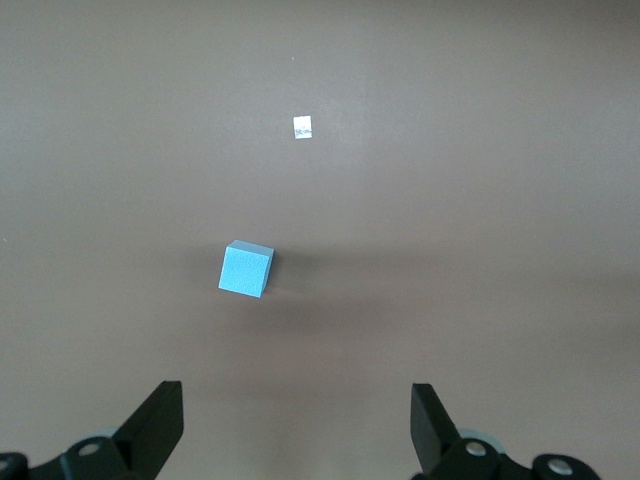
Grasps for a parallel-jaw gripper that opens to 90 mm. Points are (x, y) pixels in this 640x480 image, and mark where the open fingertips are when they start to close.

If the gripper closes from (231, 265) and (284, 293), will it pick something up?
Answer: No

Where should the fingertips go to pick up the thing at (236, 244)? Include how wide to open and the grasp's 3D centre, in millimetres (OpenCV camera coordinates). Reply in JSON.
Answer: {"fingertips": [[220, 260], [274, 273]], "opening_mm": 80, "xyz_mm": [-109, 33, 562]}

